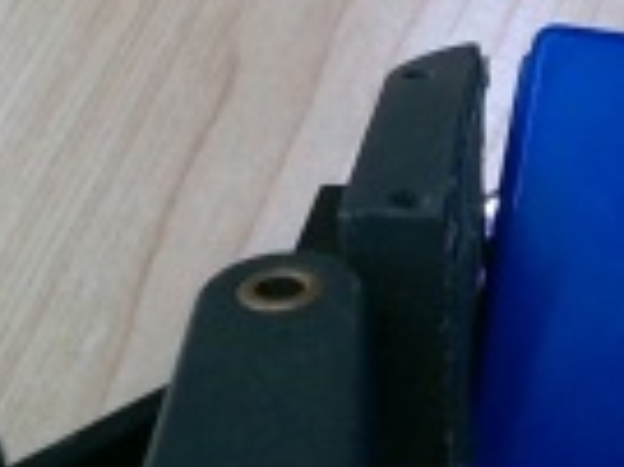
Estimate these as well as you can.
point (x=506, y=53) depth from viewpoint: 16.9 centimetres
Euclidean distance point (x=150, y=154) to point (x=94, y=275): 2.2 centimetres
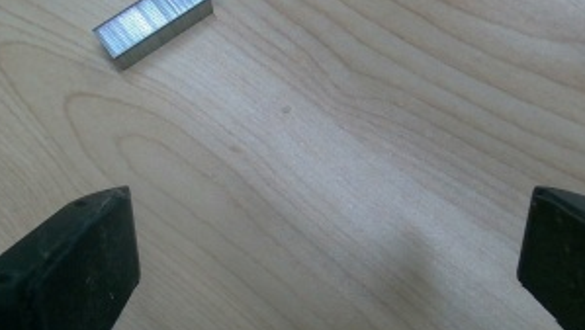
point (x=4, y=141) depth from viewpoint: 12.9 centimetres
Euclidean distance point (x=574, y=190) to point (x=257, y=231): 10.0 centimetres
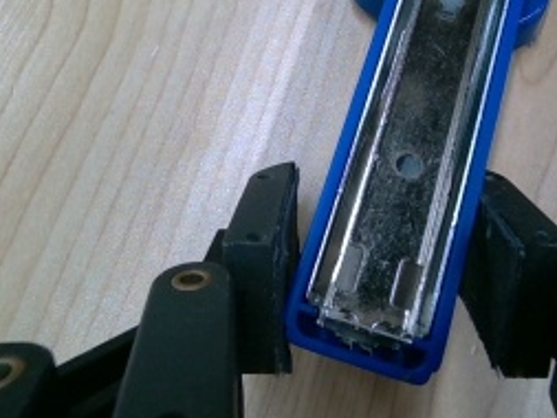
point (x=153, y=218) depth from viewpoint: 11.7 centimetres
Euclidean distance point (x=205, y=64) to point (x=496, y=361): 9.7 centimetres
